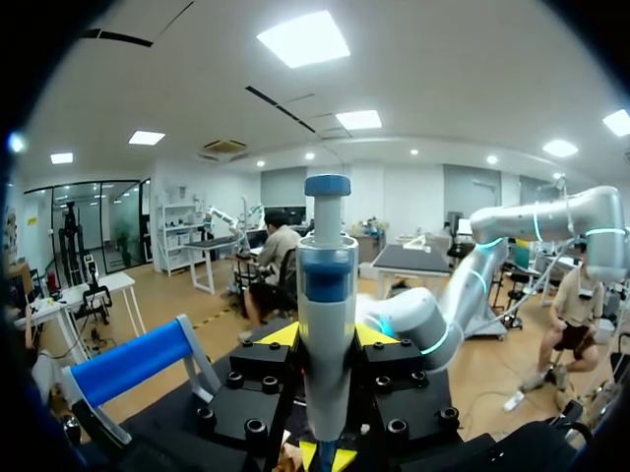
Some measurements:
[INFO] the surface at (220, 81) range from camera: 1.4 meters
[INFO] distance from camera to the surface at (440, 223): 4.7 meters
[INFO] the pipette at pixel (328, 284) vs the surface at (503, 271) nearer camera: the pipette at pixel (328, 284)
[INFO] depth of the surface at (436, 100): 1.8 meters
